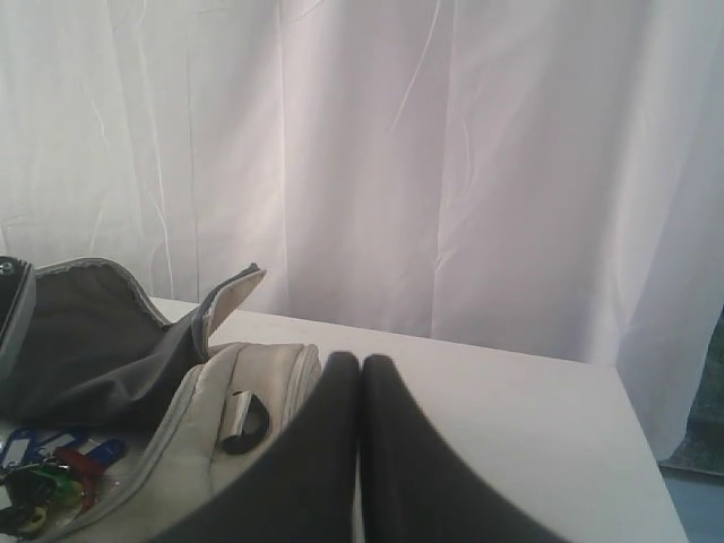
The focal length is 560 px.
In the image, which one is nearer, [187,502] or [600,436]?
[187,502]

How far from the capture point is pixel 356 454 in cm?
9.4

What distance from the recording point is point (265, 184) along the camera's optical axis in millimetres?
846

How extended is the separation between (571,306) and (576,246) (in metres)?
0.099

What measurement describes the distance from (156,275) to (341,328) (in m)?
0.333

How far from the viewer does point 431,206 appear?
32.23 inches

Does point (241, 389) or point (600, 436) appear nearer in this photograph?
point (241, 389)

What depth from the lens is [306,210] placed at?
0.850 meters

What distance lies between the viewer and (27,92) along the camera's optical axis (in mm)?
862

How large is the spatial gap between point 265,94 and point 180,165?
0.180m

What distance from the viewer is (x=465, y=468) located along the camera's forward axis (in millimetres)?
75

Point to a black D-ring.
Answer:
(243, 420)

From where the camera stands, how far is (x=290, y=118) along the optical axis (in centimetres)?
80.2

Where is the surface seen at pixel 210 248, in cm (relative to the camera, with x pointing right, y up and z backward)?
(-24.2, 0.1, -90.0)

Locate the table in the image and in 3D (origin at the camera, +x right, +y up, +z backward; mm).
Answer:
[497, 408], at (167, -196, -685)

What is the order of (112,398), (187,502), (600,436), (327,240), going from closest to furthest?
(187,502)
(112,398)
(600,436)
(327,240)

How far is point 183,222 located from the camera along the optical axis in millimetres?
892

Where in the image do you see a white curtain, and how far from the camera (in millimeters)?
[454, 171], 794 millimeters

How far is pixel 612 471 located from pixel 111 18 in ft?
2.815

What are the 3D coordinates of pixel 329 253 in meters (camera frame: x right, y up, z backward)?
(-0.049, -0.008, -0.872)

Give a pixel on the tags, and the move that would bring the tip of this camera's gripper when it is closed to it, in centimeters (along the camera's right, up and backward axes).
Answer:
(44, 476), offset (-25.1, -14.9, -32.7)
